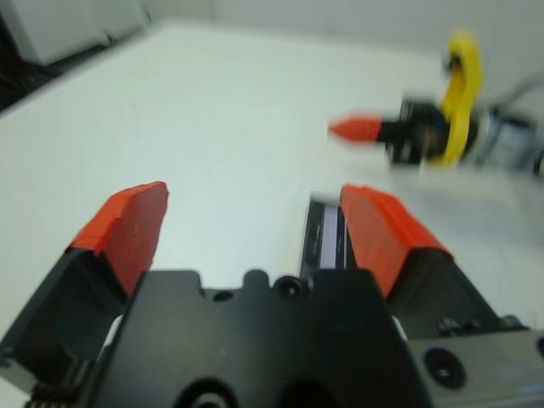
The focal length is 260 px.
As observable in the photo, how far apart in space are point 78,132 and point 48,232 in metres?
0.223

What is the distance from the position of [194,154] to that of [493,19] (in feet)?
2.897

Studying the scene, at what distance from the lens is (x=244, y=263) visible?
0.878 ft

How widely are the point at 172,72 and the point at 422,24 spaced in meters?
0.734

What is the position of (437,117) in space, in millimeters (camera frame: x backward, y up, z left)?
(-278, 106, -199)

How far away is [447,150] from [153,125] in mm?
443

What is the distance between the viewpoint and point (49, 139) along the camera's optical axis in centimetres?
40.9

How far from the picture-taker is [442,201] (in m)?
0.344

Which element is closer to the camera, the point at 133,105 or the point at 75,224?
the point at 75,224

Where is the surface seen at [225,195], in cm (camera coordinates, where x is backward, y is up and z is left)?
(-33.9, 2.4, 4.0)

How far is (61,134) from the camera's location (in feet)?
1.381

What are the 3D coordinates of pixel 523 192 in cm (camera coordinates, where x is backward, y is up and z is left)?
(-36.2, 3.2, -38.9)

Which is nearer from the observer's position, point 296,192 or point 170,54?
point 296,192

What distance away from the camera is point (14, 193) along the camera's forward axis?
0.328 m

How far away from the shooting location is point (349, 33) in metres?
0.849

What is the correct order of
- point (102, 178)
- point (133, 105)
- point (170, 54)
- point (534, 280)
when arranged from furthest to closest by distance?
point (170, 54) → point (133, 105) → point (102, 178) → point (534, 280)

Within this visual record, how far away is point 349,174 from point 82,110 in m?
0.499

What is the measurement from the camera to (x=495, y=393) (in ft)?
0.139

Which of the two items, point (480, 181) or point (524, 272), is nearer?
point (524, 272)

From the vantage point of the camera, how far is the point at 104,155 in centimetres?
39.0

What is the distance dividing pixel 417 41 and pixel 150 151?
865 mm

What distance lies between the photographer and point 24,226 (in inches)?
11.51

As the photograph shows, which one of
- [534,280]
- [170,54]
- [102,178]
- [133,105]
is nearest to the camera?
[534,280]
